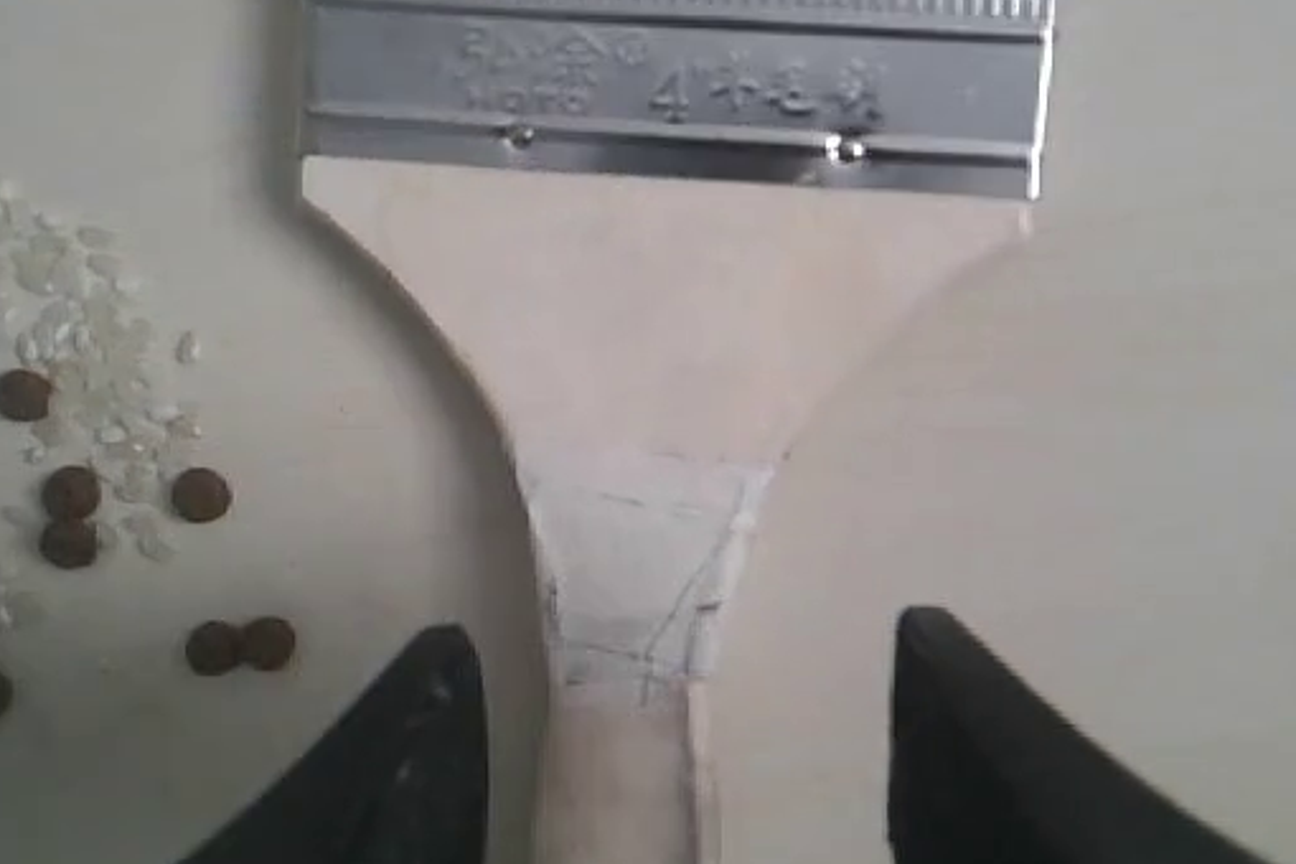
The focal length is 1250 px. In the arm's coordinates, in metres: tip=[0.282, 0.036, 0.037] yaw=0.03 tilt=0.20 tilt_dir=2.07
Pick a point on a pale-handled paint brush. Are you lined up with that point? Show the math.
Pale-handled paint brush: pixel (654, 329)
Spot straight below the gripper: (700, 566)
Offset right in the picture ≈ -0.007 m
Offset up in the picture ≈ 0.030 m
Picture right, in the arm's axes = (cos(yaw), sin(yaw)) = (cos(0.03), sin(0.03)) = (1.000, 0.030)
Picture up, in the arm's axes = (-sin(yaw), cos(yaw)) = (-0.030, 1.000)
Move = offset right × picture right + offset up × picture up = -0.007 × (1.000, 0.030) + 0.030 × (-0.030, 1.000) = (-0.008, 0.030) m
Goal = tip + move = (0.282, 0.036) + (-0.008, 0.030) = (0.274, 0.066) m
Length of the move = √((-0.008)² + 0.030²) = 0.031 m
Lined up (within 0.02 m)? 0.031 ≥ 0.02, so no
